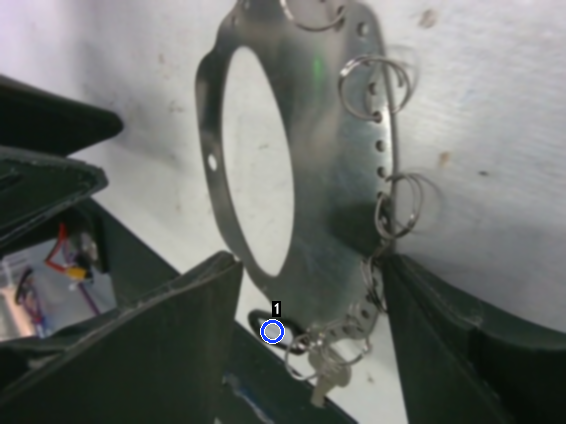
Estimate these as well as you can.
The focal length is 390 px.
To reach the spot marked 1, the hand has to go left.
